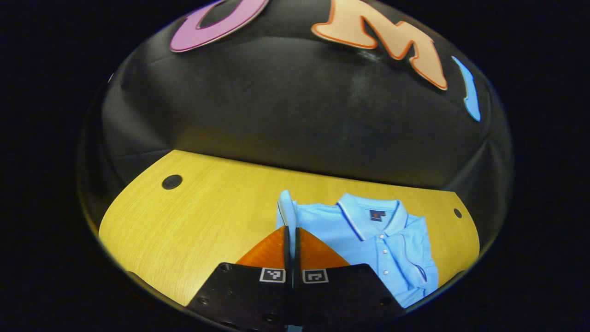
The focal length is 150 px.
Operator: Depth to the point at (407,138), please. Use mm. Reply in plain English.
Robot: Measured from the camera, the point at (407,138) is 248 mm away.
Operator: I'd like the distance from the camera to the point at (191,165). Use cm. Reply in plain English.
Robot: Looking through the camera, the point at (191,165) is about 29.5 cm away.
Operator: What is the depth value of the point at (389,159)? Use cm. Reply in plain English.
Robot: The depth of the point at (389,159) is 29.0 cm.
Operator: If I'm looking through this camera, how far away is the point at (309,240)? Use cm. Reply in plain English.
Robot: From where the picture was taken, the point at (309,240) is about 11.1 cm away.
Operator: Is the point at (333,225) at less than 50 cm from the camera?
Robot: Yes.
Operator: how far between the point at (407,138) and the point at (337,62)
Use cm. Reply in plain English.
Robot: Taking depth into account, the point at (407,138) and the point at (337,62) are 22.8 cm apart.
